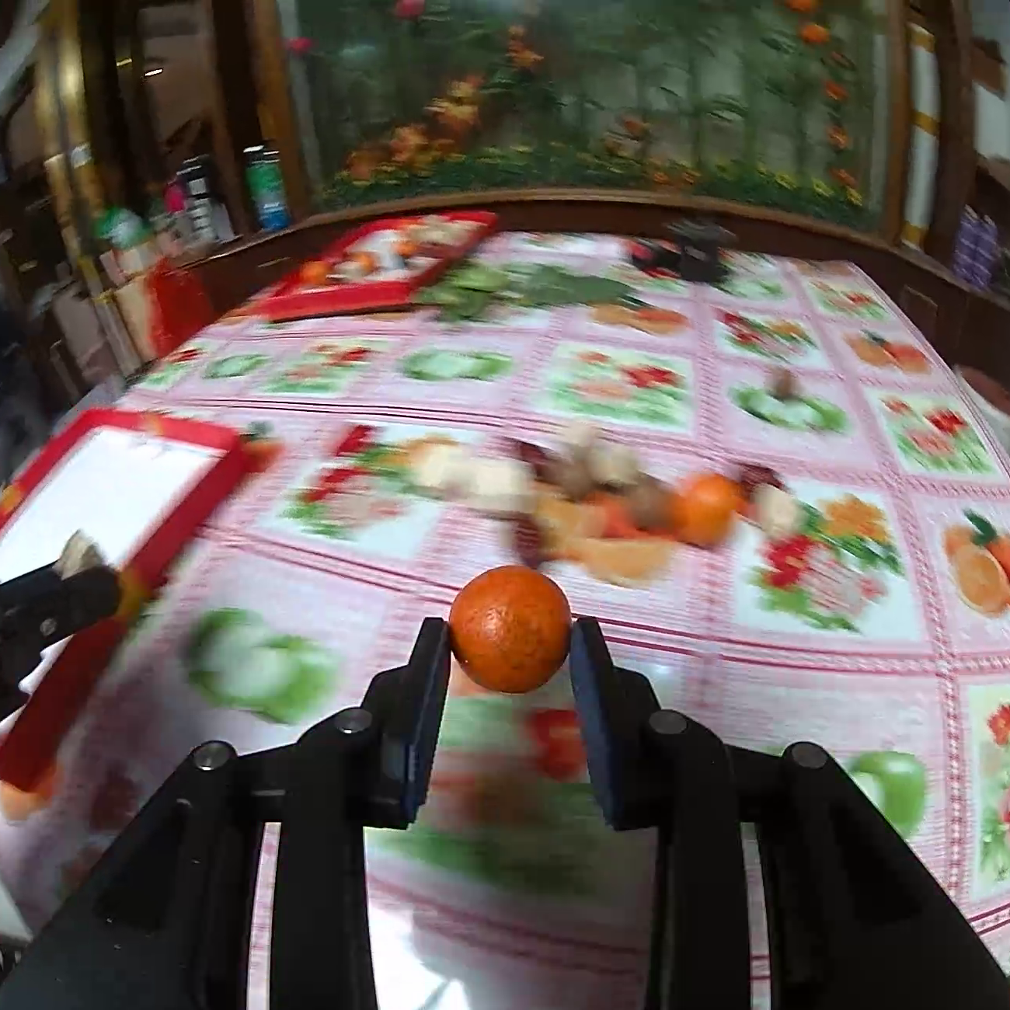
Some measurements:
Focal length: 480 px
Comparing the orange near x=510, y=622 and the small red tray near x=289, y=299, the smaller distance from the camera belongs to the orange.
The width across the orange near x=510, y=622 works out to 29 mm.
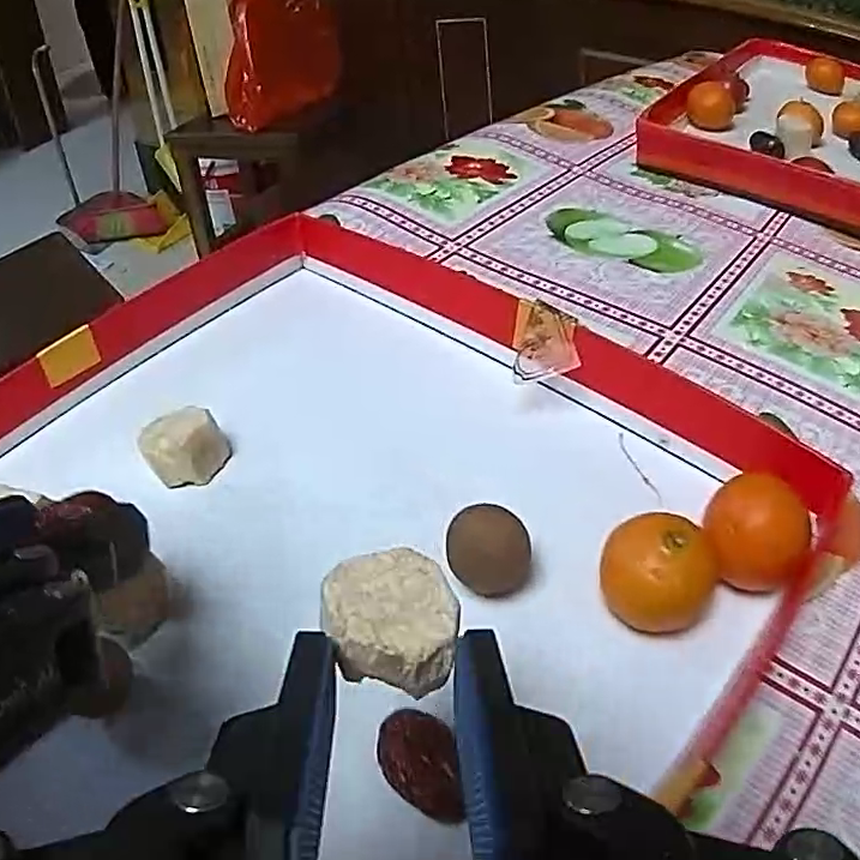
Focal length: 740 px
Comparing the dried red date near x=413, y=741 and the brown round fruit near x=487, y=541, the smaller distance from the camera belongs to the dried red date.
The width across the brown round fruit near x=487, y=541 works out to 21 mm.
